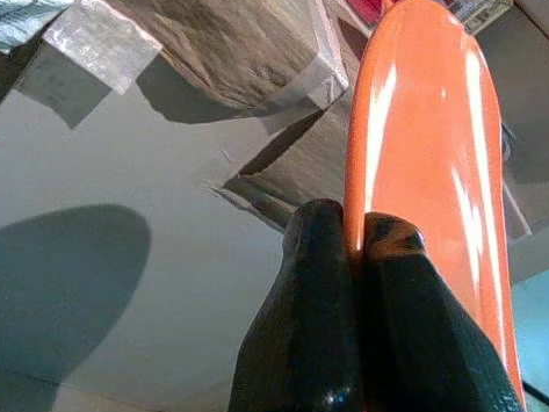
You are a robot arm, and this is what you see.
the camera and the spot at pixel (44, 156) less than 700 mm apart? True or false? -> true
distance from camera to the spot at pixel (483, 76)? Give it in mm. Tell me briefly. -> That's 198 mm.
Along the viewing direction, how far away is the spot at pixel (460, 277)? Give it in mm. Tell me briefly. -> Looks like 175 mm.
I'm wondering how far the spot at pixel (475, 218) is from the spot at pixel (44, 156). Give it in mm. Tell me briefly. -> 444 mm
Looking at this photo, what's the depth of the spot at pixel (475, 218)? Give it in mm. Tell me briefly. -> Looks like 189 mm.
